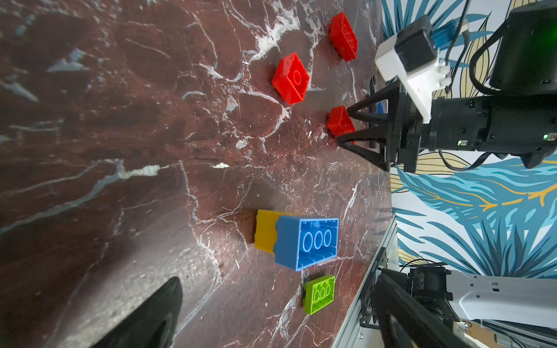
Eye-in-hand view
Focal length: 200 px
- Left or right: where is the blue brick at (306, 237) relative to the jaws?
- right
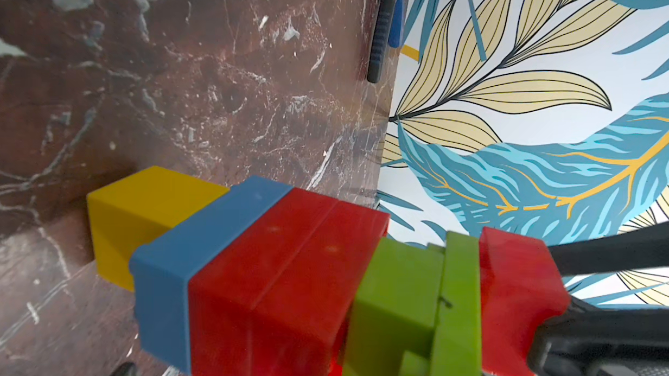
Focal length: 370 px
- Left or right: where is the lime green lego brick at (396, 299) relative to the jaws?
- right
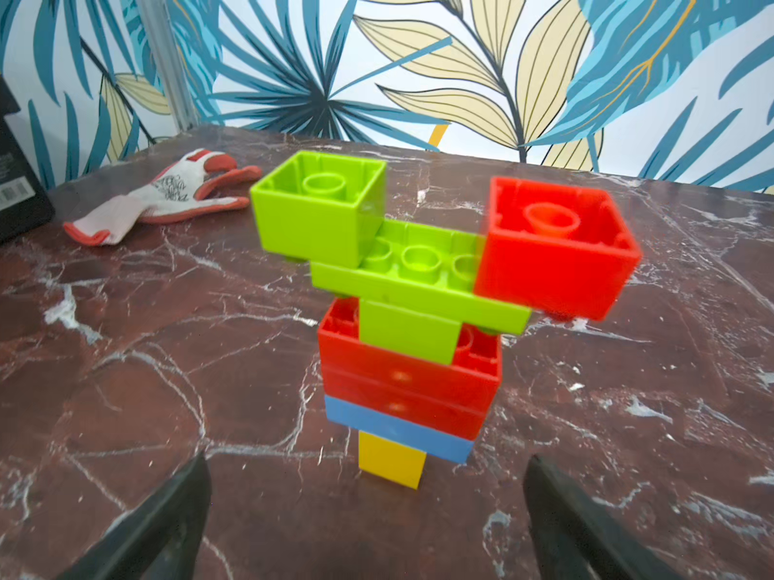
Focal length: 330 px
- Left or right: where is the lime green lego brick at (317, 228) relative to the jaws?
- left
